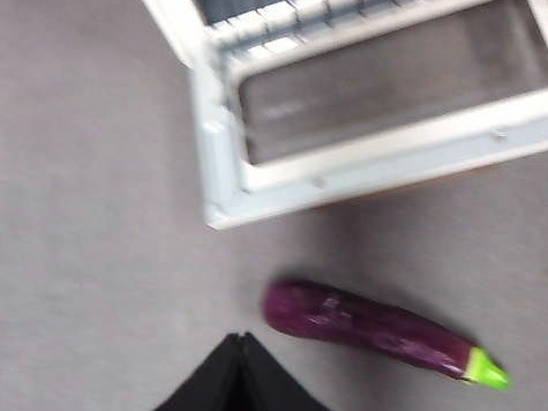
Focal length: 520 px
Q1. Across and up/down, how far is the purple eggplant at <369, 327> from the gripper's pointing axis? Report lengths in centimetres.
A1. Shift 8.6 centimetres right and 10.4 centimetres down.

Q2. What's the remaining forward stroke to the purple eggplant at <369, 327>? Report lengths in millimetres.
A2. Still 205 millimetres.

